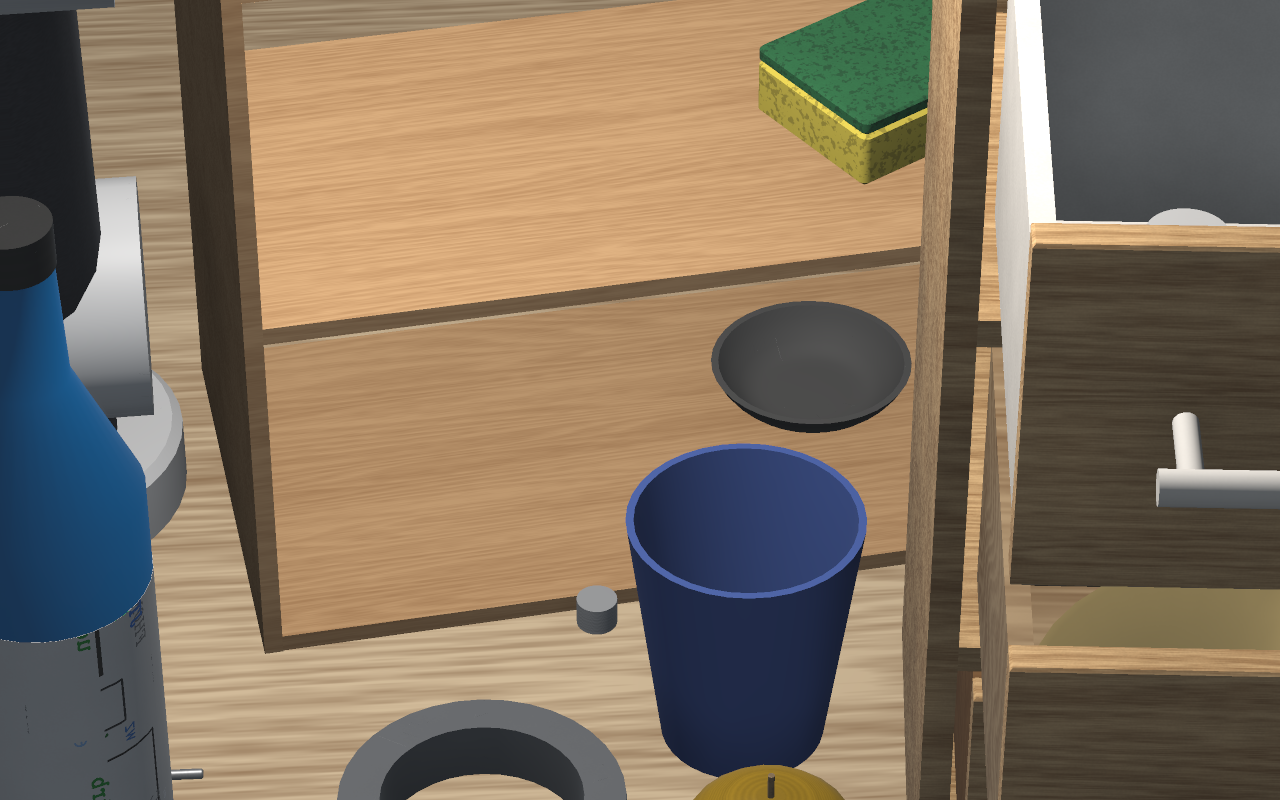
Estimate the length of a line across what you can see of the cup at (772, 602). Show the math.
Physical size ≈ 8.0 cm
Edges: (643, 625), (853, 589)
Size in pixels = √((853 − 643)² + (625 − 589)²) = 213 px
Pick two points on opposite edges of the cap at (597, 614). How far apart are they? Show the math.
Physical size ≈ 2.0 cm
Edges: (597, 585), (597, 634)
Size in pixels = 634 − 585 = 49 px
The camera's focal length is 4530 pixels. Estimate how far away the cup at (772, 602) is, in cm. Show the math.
Distance from the camera = focal length × physical size / size in pixels = 4530 × 8.0 / 213 = 170.1 cm
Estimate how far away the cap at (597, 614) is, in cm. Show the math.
Distance from the camera = focal length × physical size / size in pixels = 4530 × 2.0 / 49 = 184.9 cm
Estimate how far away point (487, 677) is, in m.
1.766
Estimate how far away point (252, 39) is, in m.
2.115
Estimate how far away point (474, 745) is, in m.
1.713
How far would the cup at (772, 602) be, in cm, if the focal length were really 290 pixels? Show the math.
Distance from the camera = focal length × physical size / size in pixels = 290 × 8.0 / 213 = 10.9 cm
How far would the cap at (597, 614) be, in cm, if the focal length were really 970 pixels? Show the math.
Distance from the camera = focal length × physical size / size in pixels = 970 × 2.0 / 49 = 39.6 cm
